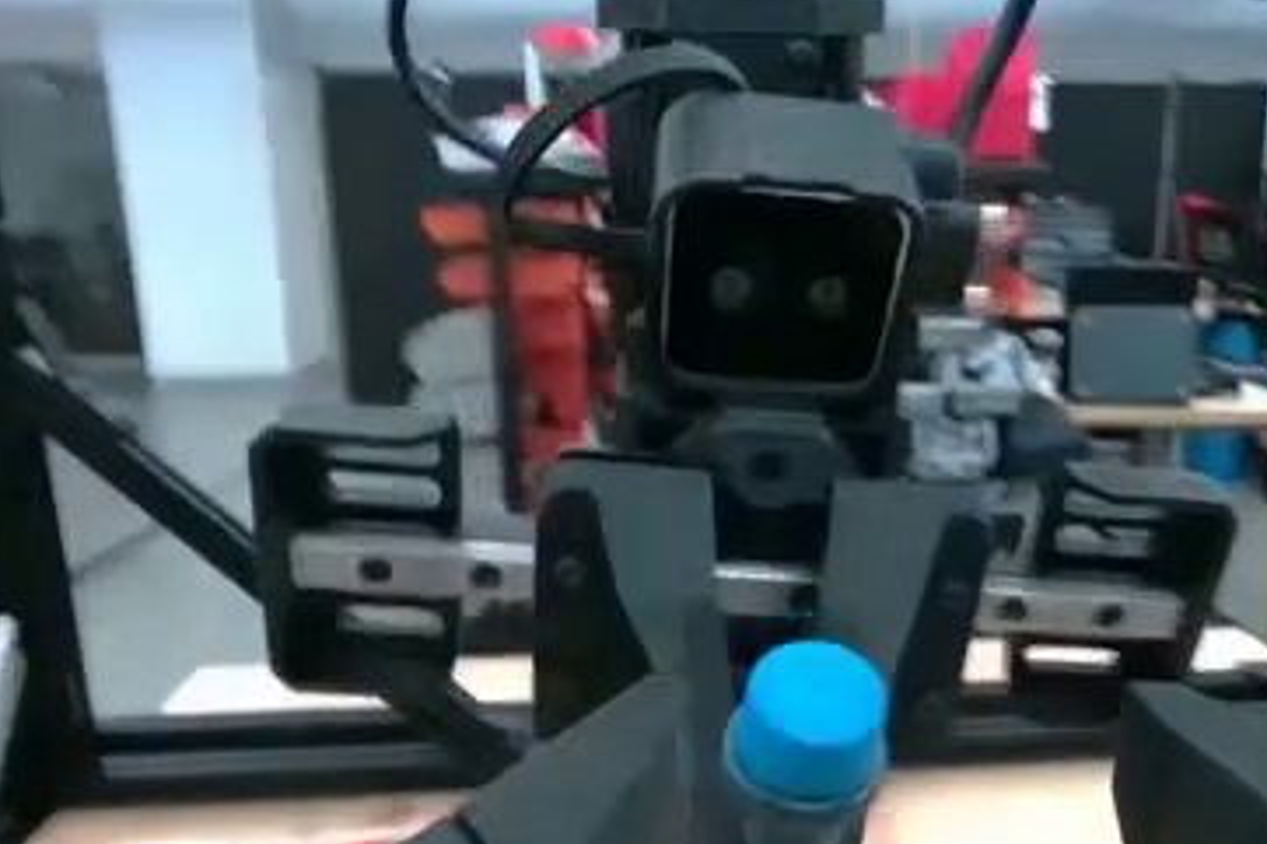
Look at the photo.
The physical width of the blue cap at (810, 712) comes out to 17 mm.
